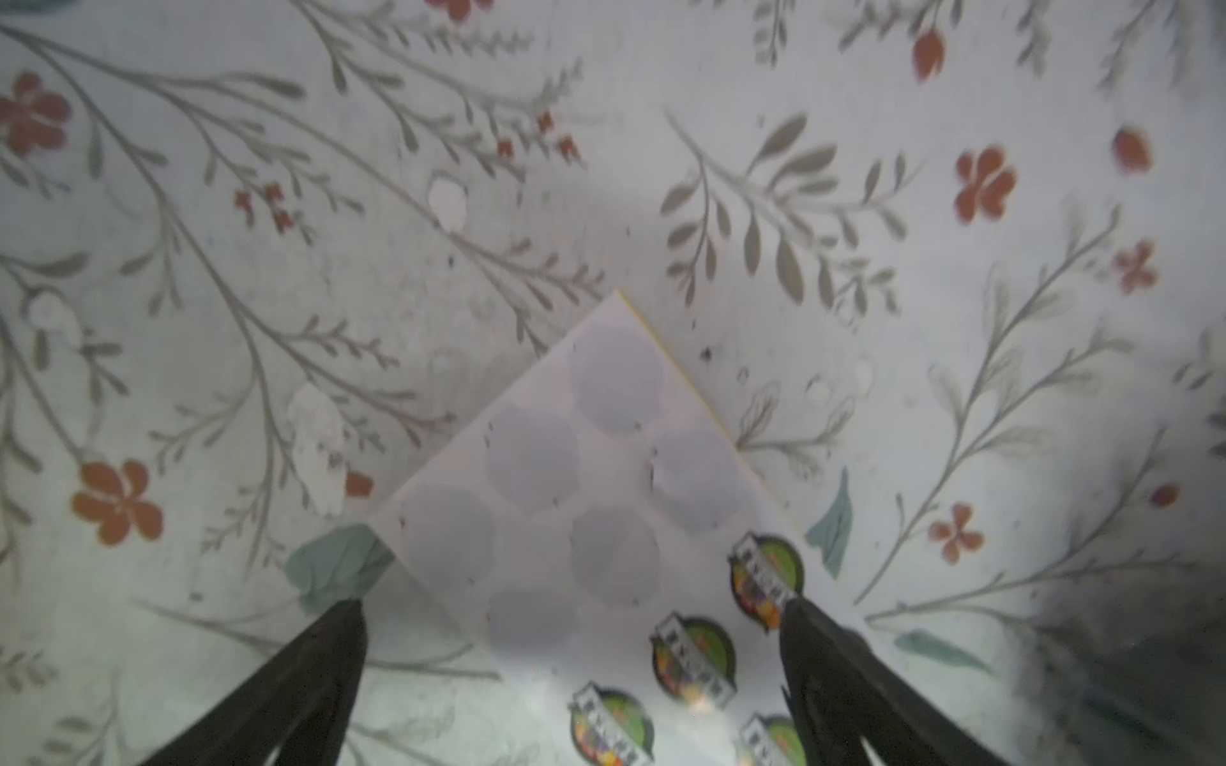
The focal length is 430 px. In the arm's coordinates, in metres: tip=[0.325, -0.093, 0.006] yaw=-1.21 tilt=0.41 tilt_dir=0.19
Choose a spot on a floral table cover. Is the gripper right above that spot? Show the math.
Floral table cover: at (266, 198)
Spot straight below the gripper: (583, 613)
Gap right in the image ≈ -0.065 m
Gap up in the image ≈ 0.085 m
Image right, in the arm's axes = (cos(yaw), sin(yaw)) = (cos(-1.21), sin(-1.21)) = (0.353, -0.936)
Image up, in the arm's axes = (-sin(yaw), cos(yaw)) = (0.936, 0.353)
Move = gap right × image right + gap up × image up = -0.065 × (0.353, -0.936) + 0.085 × (0.936, 0.353) = (0.057, 0.091) m
New position = tip + move = (0.325, -0.093) + (0.057, 0.091) = (0.382, -0.002) m
Length of the move = √(0.057² + 0.091²) = 0.107 m
Lined up (within 0.02 m)? 0.107 ≥ 0.02, so no
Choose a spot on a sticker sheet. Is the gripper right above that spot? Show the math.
Sticker sheet: at (532, 463)
Spot straight below the gripper: (583, 613)
Gap right in the image ≈ -0.011 m
Gap up in the image ≈ 0.033 m
Image right, in the arm's axes = (cos(yaw), sin(yaw)) = (cos(-1.21), sin(-1.21)) = (0.353, -0.936)
Image up, in the arm's axes = (-sin(yaw), cos(yaw)) = (0.936, 0.353)
Move = gap right × image right + gap up × image up = -0.011 × (0.353, -0.936) + 0.033 × (0.936, 0.353) = (0.027, 0.022) m
New position = tip + move = (0.325, -0.093) + (0.027, 0.022) = (0.352, -0.071) m
Length of the move = √(0.027² + 0.022²) = 0.035 m
Lined up (within 0.02 m)? 0.035 ≥ 0.02, so no
